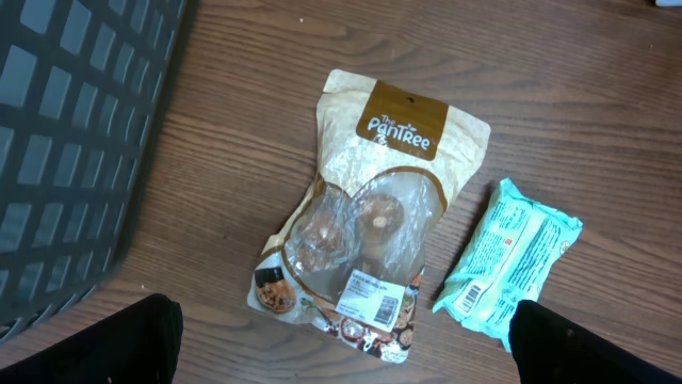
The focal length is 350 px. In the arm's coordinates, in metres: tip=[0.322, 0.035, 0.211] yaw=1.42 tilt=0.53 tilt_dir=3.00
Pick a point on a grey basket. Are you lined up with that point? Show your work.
Grey basket: pixel (64, 127)
Going straight down, the gripper lands at: (341, 251)
Error right in the picture ≈ -0.152 m
Error up in the picture ≈ 0.075 m
Picture right, in the arm's axes = (cos(yaw), sin(yaw)) = (cos(1.42), sin(1.42)) = (0.150, 0.989)
Picture up, in the arm's axes = (-sin(yaw), cos(yaw)) = (-0.989, 0.150)
Move = error right × picture right + error up × picture up = -0.152 × (0.150, 0.989) + 0.075 × (-0.989, 0.150) = (-0.097, -0.139) m
Goal = tip + move = (0.322, 0.035) + (-0.097, -0.139) = (0.225, -0.104) m
Length of the move = √((-0.097)² + (-0.139)²) = 0.169 m
Lined up (within 0.02 m)? 0.169 ≥ 0.02, so no
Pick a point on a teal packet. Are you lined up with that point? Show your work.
Teal packet: pixel (512, 266)
Going straight down, the gripper lands at: (341, 251)
Error right in the picture ≈ 0.141 m
Error up in the picture ≈ -0.012 m
Picture right, in the arm's axes = (cos(yaw), sin(yaw)) = (cos(1.42), sin(1.42)) = (0.150, 0.989)
Picture up, in the arm's axes = (-sin(yaw), cos(yaw)) = (-0.989, 0.150)
Move = error right × picture right + error up × picture up = 0.141 × (0.150, 0.989) + (-0.012) × (-0.989, 0.150) = (0.033, 0.138) m
Goal = tip + move = (0.322, 0.035) + (0.033, 0.138) = (0.355, 0.173) m
Length of the move = √(0.033² + 0.138²) = 0.142 m
Lined up (within 0.02 m)? 0.142 ≥ 0.02, so no
